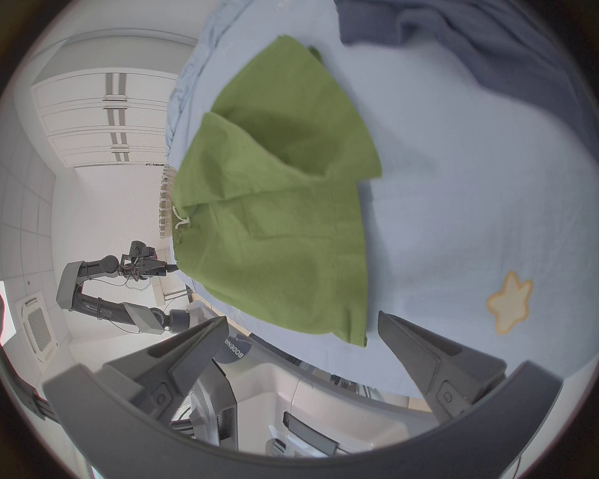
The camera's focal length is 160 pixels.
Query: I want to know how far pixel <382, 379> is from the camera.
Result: 4.1 in
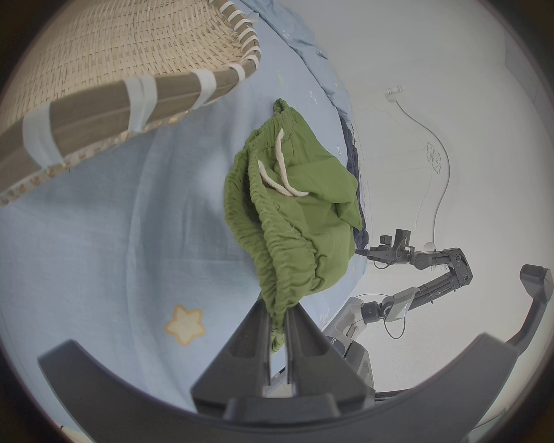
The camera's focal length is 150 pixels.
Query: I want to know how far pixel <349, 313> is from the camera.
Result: 18.1 in
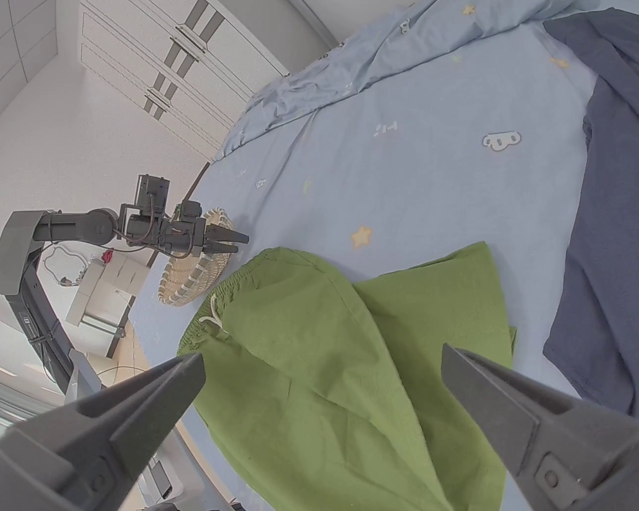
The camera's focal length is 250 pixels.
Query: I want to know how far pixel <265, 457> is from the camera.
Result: 9.8 in
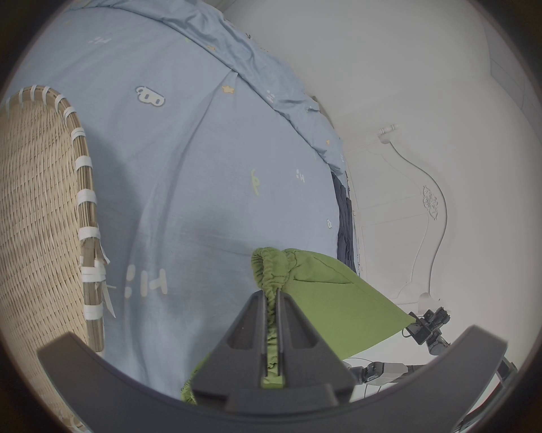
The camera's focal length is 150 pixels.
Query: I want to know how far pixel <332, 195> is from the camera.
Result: 25.2 in
